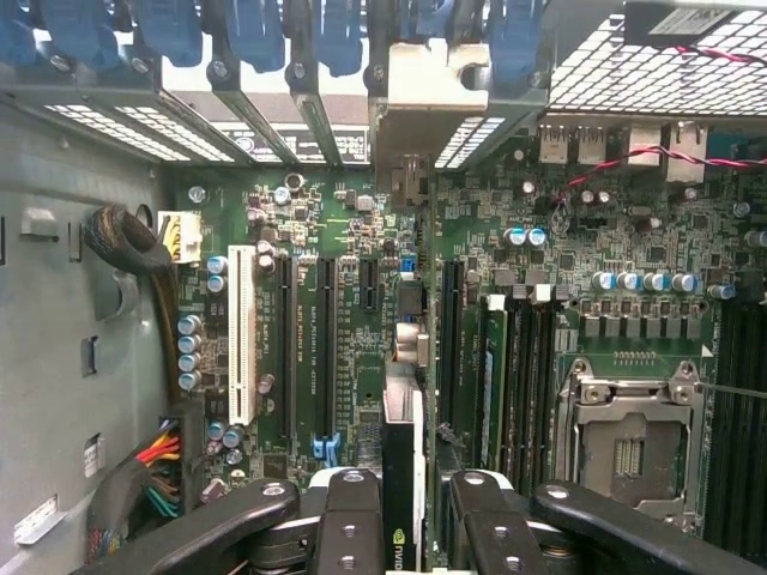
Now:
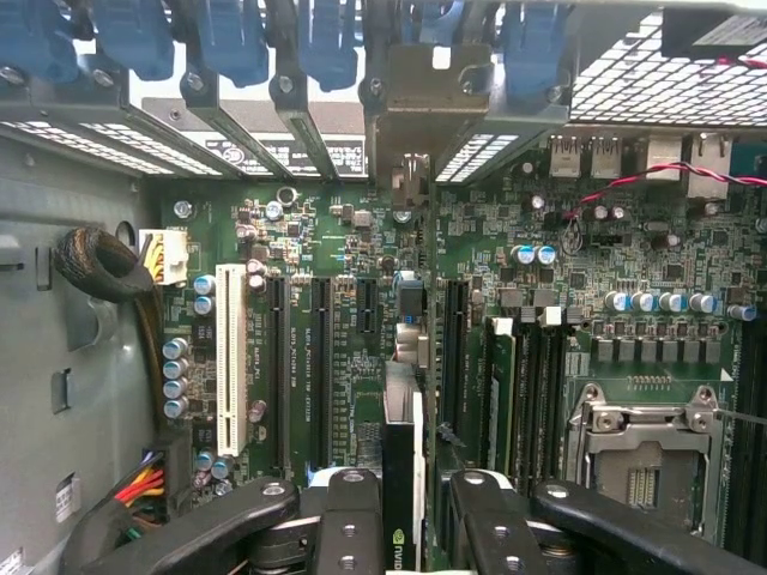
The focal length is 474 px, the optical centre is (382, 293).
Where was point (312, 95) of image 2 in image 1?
[322, 80]
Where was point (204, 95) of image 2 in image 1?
[227, 80]
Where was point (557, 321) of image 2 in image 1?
[547, 298]
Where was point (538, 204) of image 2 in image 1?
[529, 189]
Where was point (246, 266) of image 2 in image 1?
[256, 247]
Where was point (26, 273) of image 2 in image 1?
[61, 245]
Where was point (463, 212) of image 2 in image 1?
[459, 197]
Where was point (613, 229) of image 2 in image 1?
[599, 213]
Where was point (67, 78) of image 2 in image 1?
[110, 65]
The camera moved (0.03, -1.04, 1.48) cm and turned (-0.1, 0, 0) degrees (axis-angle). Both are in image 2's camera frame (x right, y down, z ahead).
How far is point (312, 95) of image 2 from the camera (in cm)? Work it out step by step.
Same point in image 1: (322, 80)
Lens distortion: small
With the camera's turn undone = (322, 80) rotated by (0.1, 0, 0) degrees = (322, 79)
Shift in y = 79 - 95 = -16 px
Pixels from centre = 79 - 293 = -214 px
Depth = (focal length × move down - pixels from centre × move ahead) / shift = (474 × (-1.04) - (-214) × 1.48) / (-16) = (-492.96 - (-316.72)) / (-16) = -176.24 / (-16) = 11.0 cm
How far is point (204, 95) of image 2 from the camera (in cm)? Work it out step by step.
Same point in image 1: (227, 80)
Lens distortion: small
With the camera's turn undone = (227, 80) rotated by (0.1, 0, 0) degrees = (227, 79)
Shift in x = 227 - 204 = 23 px
Pixels from centre = 227 - 382 = -155 px
Depth = (focal length × move right - pixels from centre × move ahead) / shift = (474 × 0.03 - (-155) × 1.48) / 23 = (14.22 - (-229.4)) / 23 = 243.62 / 23 = 10.6 cm
